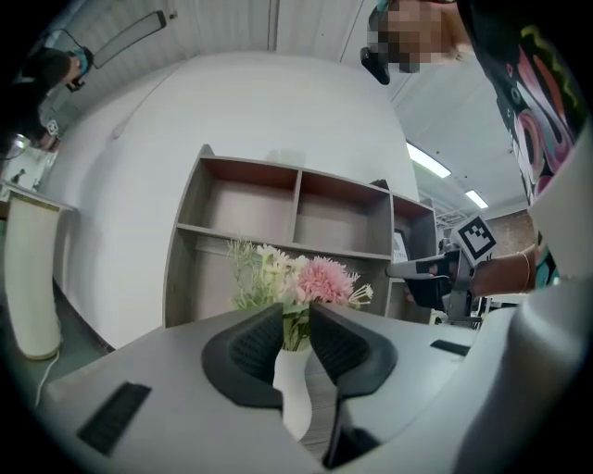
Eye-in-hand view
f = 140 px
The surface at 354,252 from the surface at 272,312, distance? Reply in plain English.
The actual distance between the surface at 354,252 and the surface at 272,312 is close to 30.2 cm.
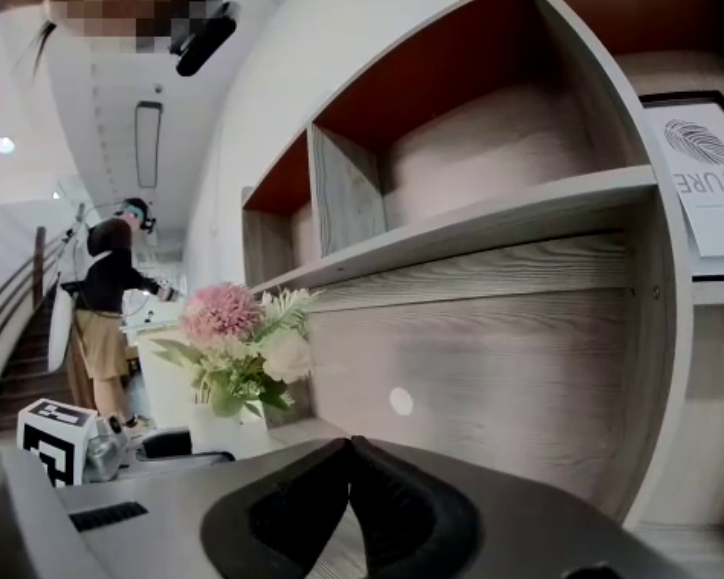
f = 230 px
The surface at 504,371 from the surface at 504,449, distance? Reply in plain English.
The actual distance between the surface at 504,371 and the surface at 504,449 is close to 10.2 cm.
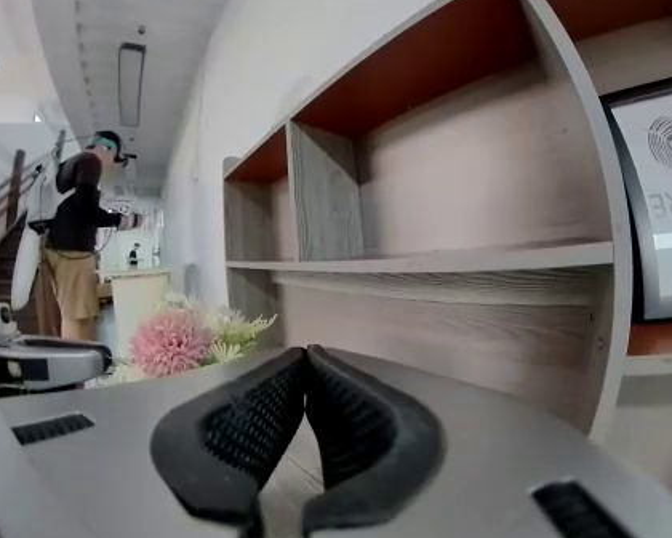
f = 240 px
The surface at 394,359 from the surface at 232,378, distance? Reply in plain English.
The actual distance between the surface at 394,359 and the surface at 232,378 is close to 32.9 cm.
